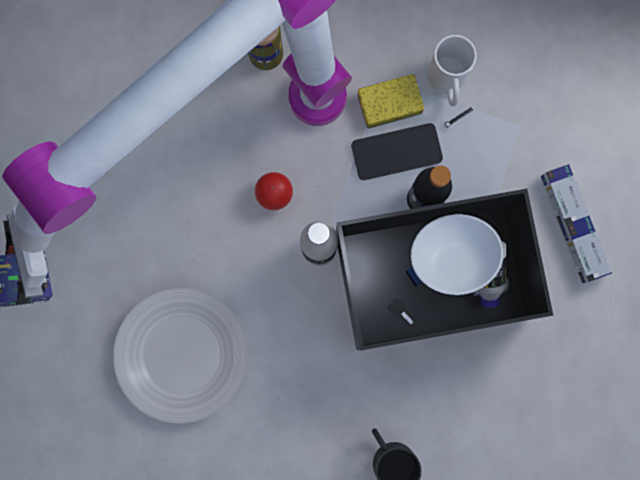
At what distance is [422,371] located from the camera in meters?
1.576

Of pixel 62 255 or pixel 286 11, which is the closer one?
pixel 286 11

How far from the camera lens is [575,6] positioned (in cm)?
164.6

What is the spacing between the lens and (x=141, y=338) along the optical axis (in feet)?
5.169

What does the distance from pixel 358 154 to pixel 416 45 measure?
223 millimetres

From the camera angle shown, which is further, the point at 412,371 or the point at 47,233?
the point at 412,371

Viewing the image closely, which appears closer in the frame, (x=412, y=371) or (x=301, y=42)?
(x=301, y=42)

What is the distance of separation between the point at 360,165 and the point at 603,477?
667 millimetres

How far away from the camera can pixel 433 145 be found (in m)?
1.610

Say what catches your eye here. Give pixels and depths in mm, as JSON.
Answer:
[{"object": "phone", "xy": [397, 151], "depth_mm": 1609}]

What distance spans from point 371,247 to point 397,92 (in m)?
0.270

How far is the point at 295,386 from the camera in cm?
157.4

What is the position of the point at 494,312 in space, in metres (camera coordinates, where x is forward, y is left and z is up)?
(1.584, -0.298, -0.124)

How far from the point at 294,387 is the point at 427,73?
0.591 metres

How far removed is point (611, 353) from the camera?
1579 millimetres

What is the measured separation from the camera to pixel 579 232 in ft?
5.123

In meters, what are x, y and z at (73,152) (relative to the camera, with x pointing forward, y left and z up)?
(1.085, 0.288, 0.102)

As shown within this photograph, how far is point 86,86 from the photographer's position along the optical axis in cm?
163.1
